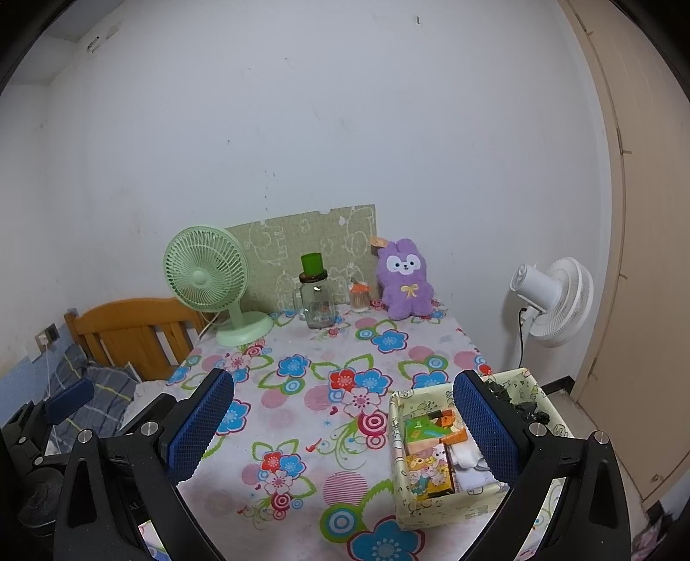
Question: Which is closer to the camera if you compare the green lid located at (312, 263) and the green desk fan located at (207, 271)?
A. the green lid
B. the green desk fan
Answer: B.

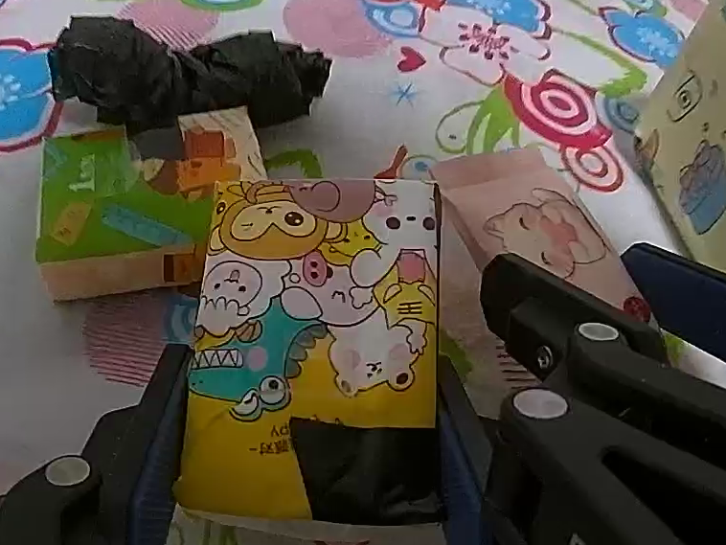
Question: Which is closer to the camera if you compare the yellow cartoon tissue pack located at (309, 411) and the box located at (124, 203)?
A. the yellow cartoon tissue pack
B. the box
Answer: A.

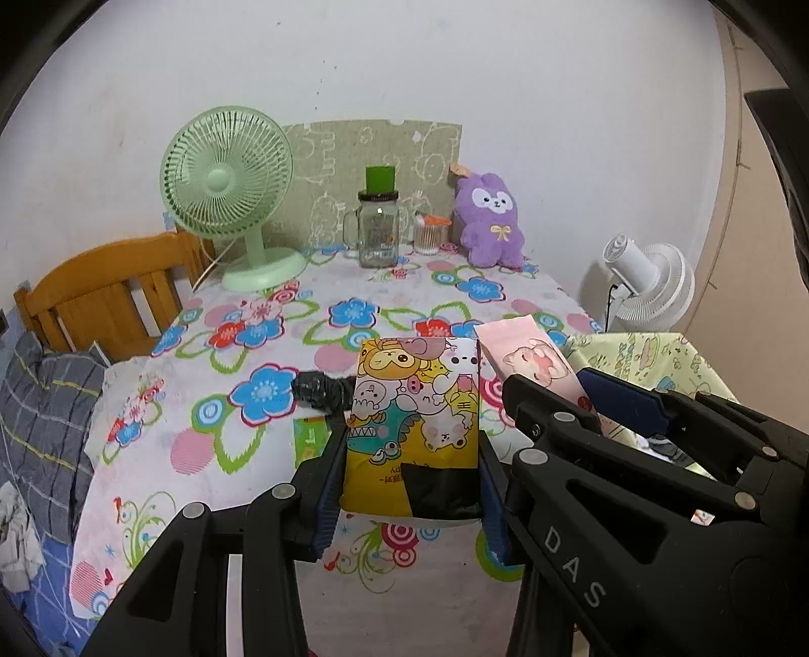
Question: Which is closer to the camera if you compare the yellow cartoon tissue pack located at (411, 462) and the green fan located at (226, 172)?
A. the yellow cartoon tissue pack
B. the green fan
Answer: A.

